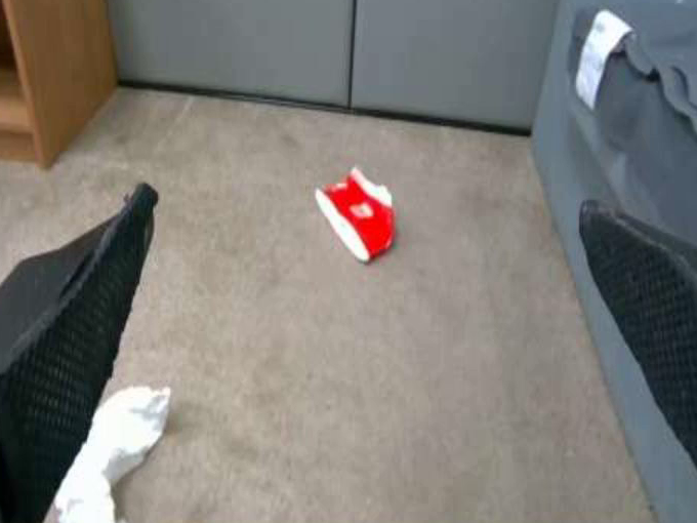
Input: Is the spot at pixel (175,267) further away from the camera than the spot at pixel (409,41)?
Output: No
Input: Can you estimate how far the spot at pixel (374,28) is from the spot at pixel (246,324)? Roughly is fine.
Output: 59cm
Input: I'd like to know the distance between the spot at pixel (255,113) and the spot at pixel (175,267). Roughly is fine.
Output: 43cm
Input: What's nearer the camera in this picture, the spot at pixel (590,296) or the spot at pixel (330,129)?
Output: The spot at pixel (590,296)
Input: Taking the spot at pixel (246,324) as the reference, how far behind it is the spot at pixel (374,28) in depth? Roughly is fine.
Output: 36cm
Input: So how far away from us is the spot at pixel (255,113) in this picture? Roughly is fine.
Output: 110cm
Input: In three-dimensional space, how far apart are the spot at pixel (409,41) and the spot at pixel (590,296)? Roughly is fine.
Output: 55cm
